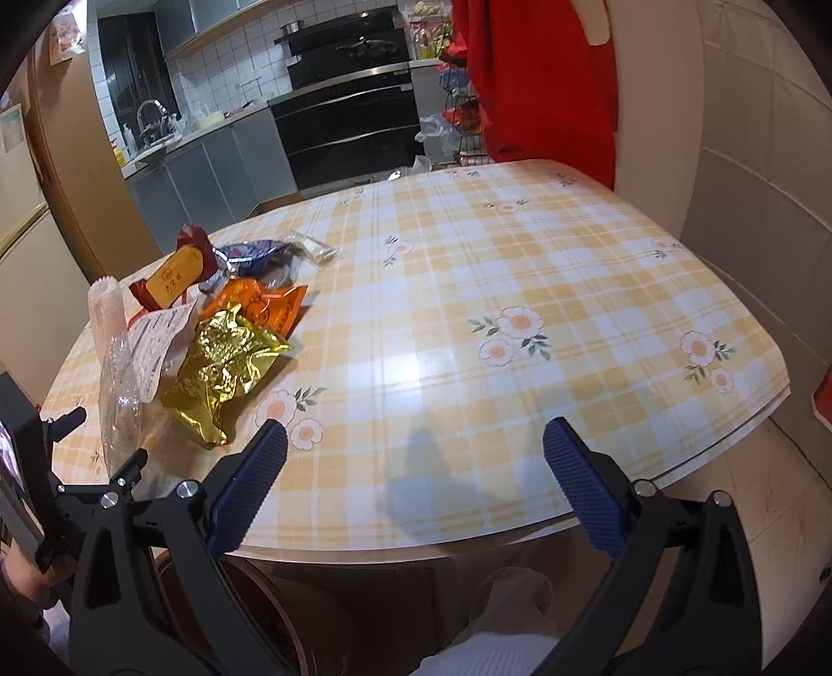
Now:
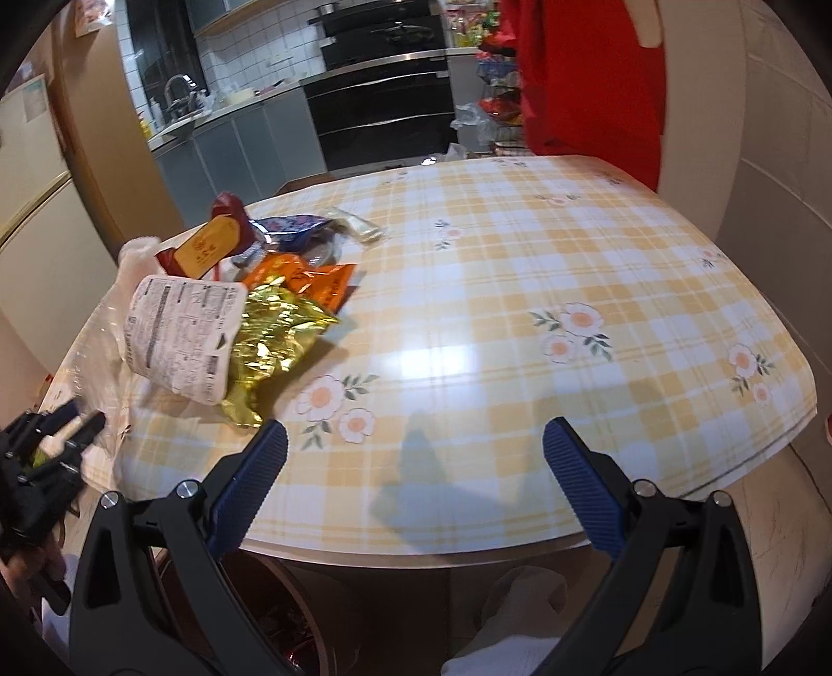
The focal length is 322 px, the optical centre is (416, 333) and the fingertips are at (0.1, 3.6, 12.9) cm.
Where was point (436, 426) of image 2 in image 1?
[376, 432]
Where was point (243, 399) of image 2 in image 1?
[210, 418]
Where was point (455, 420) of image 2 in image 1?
[393, 426]
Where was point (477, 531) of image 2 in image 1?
[418, 527]
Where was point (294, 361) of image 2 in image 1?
[254, 383]
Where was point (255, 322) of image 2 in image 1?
[216, 348]
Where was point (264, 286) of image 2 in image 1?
[223, 312]
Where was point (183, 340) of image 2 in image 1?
[153, 366]
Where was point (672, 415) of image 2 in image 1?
[614, 409]
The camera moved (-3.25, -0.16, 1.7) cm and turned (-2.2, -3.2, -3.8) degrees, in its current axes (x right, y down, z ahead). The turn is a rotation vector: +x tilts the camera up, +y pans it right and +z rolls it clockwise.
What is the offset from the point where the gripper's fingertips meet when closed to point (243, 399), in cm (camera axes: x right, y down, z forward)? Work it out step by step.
Match in image 1: (210, 418)
Lens distortion: too large to triangulate
Estimated depth ≈ 21.8 cm
Right of the camera ≈ -13.3 cm
Down from the camera ≈ 5.1 cm
Offset = (right, down, depth) - fingertips = (-13.3, 5.1, 21.8) - (0.1, 3.6, 12.9) = (-13.4, 1.5, 8.9) cm
Between the fingers? no
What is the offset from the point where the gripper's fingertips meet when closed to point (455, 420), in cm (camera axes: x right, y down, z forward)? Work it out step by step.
Match in image 1: (393, 426)
Lens distortion: small
Corrected for the turn = (393, 426) rotated by (2.2, 3.2, 3.8) degrees = (406, 411)
Parallax in x = 406 - 455 = -49 px
Pixels from centre = 406 - 416 = -10 px
Depth = (focal length × move right - pixels from centre × move ahead) / parallax = (322 × (-3.25) - (-10) × 1.7) / (-49) = (-1046.5 - (-17)) / (-49) = -1029.5 / (-49) = 21.0 cm
Right of the camera ≈ 2.6 cm
Down from the camera ≈ 5.9 cm
Offset = (right, down, depth) - fingertips = (2.6, 5.9, 21.0) - (0.1, 3.6, 12.9) = (2.5, 2.3, 8.1) cm
Between the fingers? no
